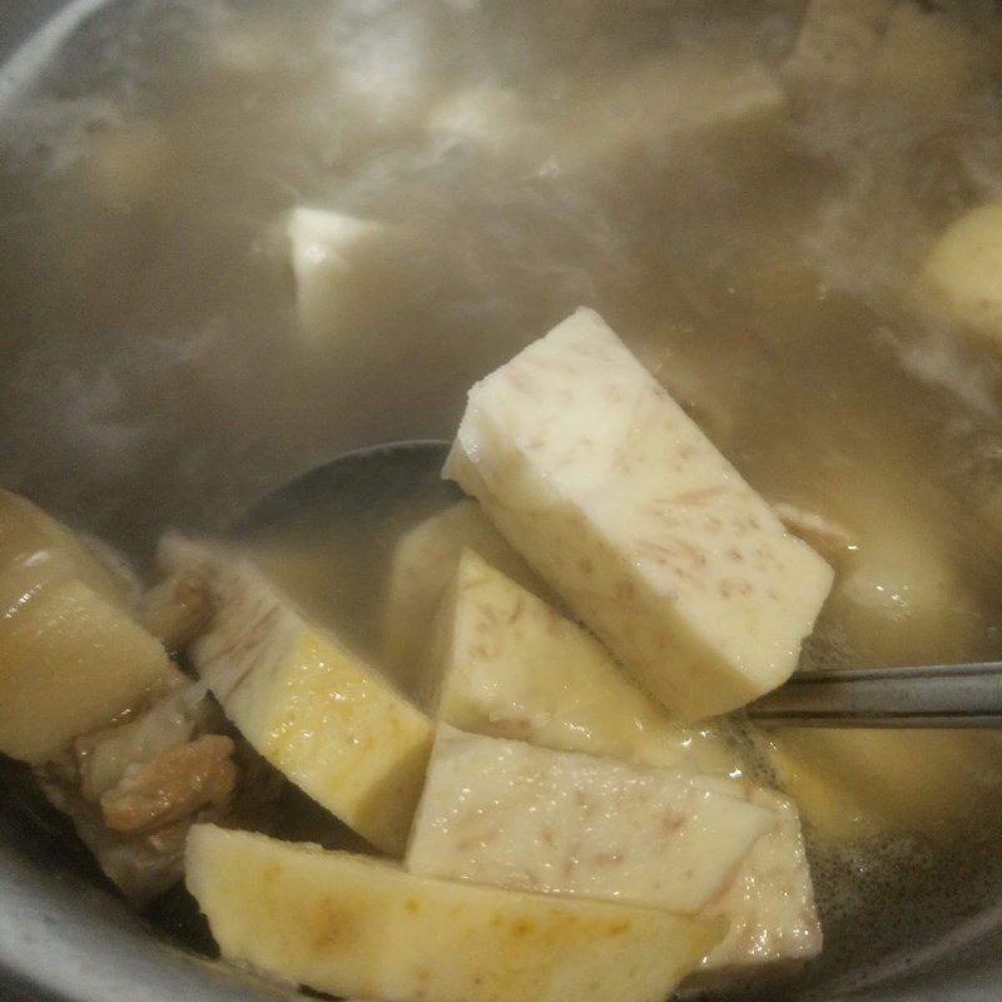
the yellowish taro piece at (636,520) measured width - 24mm.
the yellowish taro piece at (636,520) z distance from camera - 170mm.
